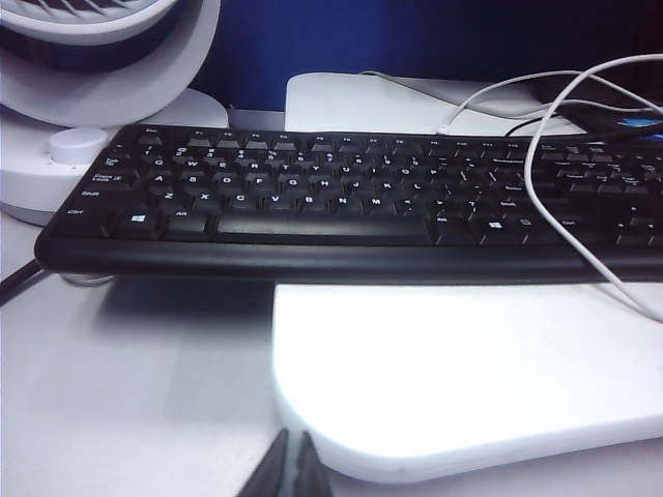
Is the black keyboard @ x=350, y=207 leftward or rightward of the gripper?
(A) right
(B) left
A
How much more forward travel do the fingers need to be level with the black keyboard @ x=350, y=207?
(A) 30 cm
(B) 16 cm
B
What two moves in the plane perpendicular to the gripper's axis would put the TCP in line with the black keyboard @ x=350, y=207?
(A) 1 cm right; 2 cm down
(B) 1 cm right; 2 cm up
A
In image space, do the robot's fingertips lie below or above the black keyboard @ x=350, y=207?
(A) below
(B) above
A
